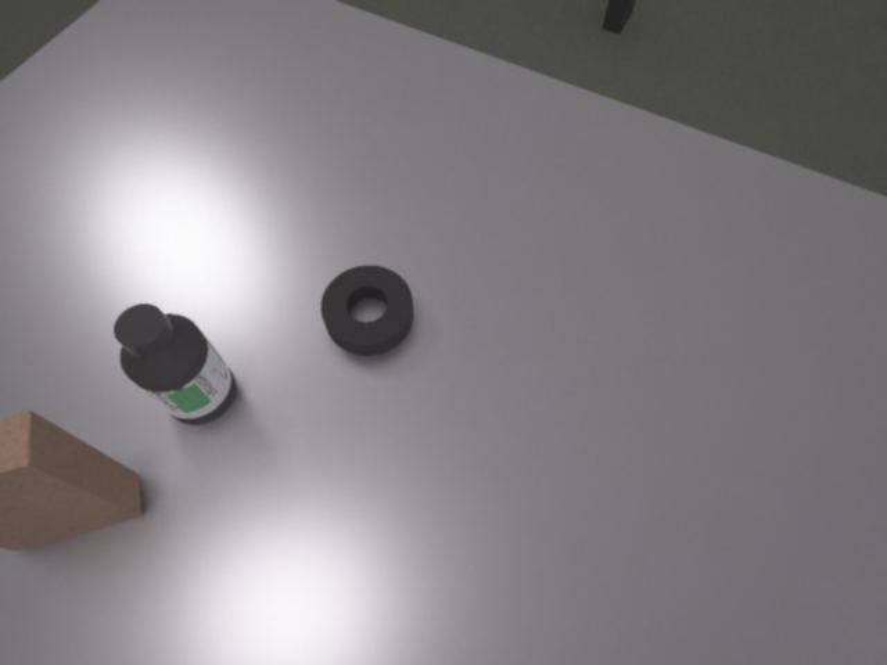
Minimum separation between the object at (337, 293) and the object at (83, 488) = 165 millimetres
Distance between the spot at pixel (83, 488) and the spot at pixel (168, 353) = 89 millimetres
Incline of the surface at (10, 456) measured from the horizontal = 0°
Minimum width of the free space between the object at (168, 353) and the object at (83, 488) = 44 millimetres
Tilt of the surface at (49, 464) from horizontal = 90°
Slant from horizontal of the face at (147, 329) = 0°
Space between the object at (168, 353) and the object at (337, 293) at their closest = 77 millimetres
